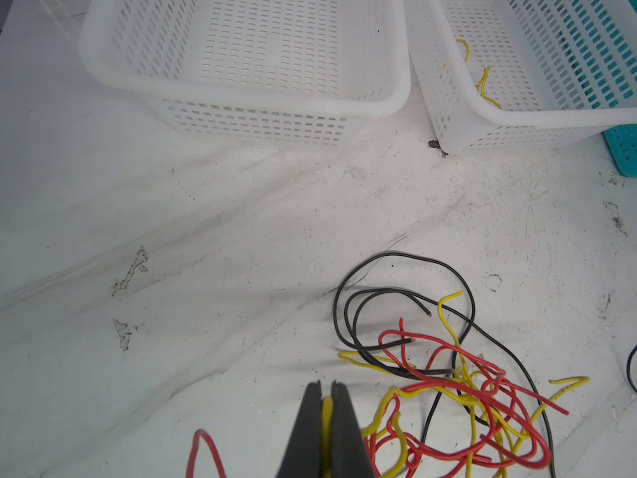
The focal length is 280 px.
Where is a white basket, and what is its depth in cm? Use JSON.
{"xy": [283, 69], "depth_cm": 35.6}
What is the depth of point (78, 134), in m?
0.299
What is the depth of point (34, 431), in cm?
21.8
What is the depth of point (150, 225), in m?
0.280
